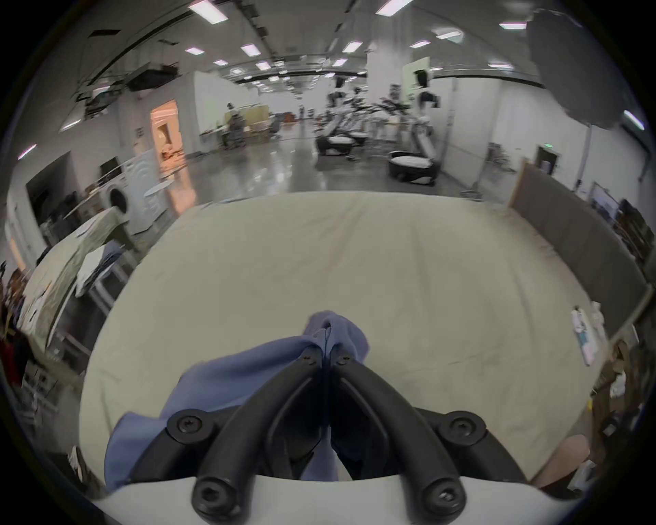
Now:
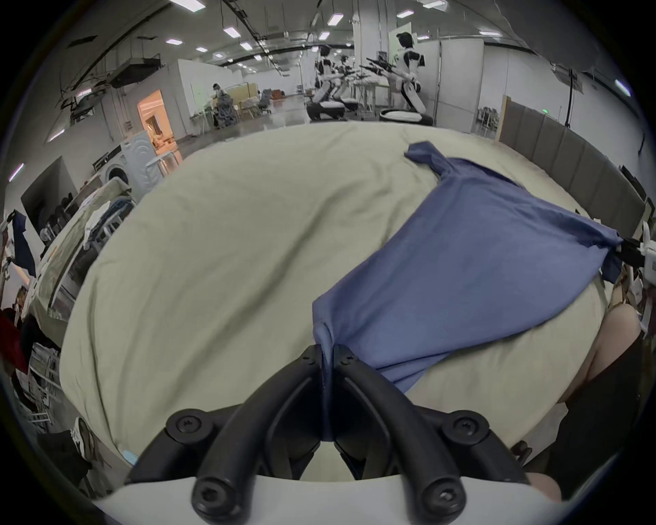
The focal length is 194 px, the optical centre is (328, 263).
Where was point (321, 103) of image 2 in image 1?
[330, 137]
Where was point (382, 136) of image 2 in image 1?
[396, 238]
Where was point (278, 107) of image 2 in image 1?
[288, 131]
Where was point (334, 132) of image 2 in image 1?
[342, 223]
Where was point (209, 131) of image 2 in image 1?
[217, 150]
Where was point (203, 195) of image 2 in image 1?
[196, 331]
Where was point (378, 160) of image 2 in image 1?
[388, 308]
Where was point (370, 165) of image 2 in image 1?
[378, 322]
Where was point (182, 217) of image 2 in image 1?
[180, 364]
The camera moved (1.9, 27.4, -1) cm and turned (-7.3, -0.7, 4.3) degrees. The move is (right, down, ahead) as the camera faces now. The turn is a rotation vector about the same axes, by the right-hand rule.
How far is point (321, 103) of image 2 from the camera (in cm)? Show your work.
Same point in image 1: (330, 137)
Lens distortion: too large to triangulate
Depth ≈ 280.1 cm
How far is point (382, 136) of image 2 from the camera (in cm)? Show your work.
Same point in image 1: (396, 238)
Lens distortion: too large to triangulate
Depth ≈ 56.0 cm
